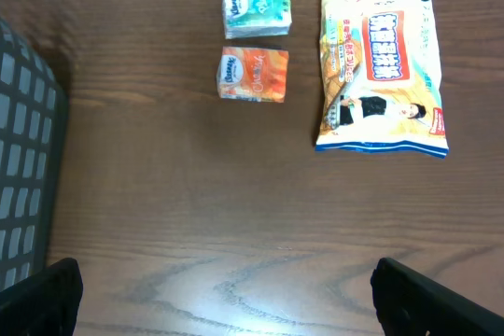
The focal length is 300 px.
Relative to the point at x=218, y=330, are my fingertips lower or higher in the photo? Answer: In the photo, the fingertips appear higher than the point at x=218, y=330.
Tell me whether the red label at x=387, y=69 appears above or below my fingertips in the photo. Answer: The red label at x=387, y=69 appears above the fingertips in the photo.
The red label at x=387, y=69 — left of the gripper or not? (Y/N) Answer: N
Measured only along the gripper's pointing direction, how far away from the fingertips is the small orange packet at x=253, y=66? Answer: That'd be 27.3 cm.
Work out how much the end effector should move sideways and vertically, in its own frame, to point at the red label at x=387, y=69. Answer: The gripper should go 16.9 cm right and 2.8 cm up.
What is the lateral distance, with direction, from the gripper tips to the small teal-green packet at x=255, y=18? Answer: 3.5 cm right, roughly.
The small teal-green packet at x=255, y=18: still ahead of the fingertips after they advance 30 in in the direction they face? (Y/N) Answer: N
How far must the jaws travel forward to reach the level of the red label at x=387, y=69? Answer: About 25.3 cm.
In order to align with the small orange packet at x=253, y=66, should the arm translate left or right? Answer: Looks like right.
